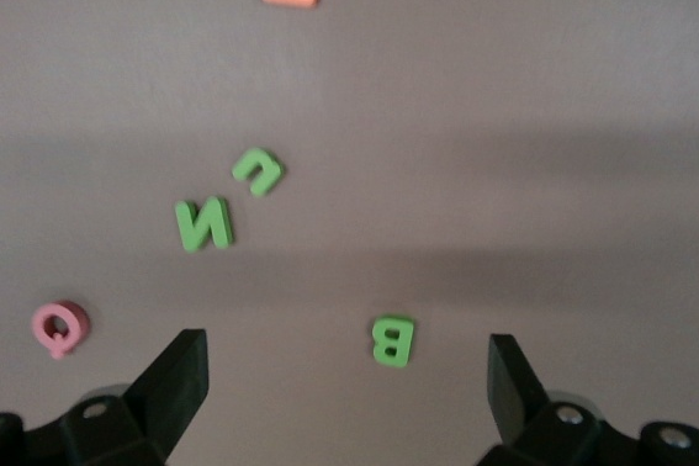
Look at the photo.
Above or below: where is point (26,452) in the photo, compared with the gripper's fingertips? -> below
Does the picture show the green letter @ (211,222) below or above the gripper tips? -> above
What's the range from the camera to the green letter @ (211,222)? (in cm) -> 29.5 cm
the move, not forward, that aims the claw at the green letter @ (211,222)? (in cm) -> left by 9.3 cm, then up by 2.2 cm
